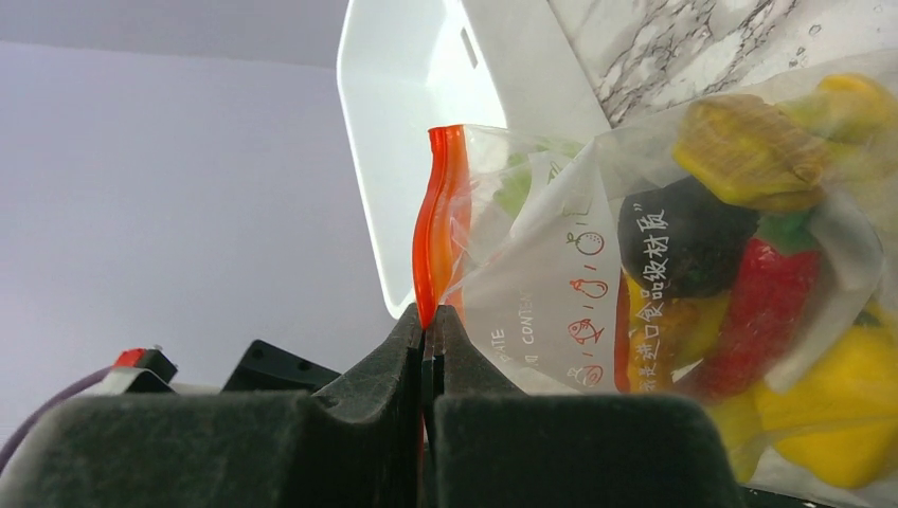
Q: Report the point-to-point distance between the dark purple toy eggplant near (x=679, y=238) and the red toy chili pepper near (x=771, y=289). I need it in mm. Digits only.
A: 62
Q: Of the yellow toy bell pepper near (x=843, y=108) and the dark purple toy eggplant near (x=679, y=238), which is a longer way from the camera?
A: yellow toy bell pepper
